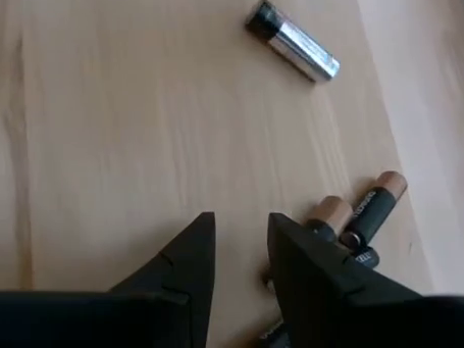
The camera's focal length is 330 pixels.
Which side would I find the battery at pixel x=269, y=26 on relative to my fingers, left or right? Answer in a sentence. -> Measured against the claw, the battery at pixel x=269, y=26 lies right.
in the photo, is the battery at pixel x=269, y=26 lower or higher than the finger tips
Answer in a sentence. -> The battery at pixel x=269, y=26 is higher in the photo.
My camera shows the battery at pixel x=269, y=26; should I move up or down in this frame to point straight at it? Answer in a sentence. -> To be aimed dead at the battery at pixel x=269, y=26, I should move in my camera view up.
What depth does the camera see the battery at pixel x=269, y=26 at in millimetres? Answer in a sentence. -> The battery at pixel x=269, y=26 is at a depth of 147 mm.
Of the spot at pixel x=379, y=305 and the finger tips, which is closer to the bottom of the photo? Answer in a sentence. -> The spot at pixel x=379, y=305 is closer to the bottom edge than the finger tips.
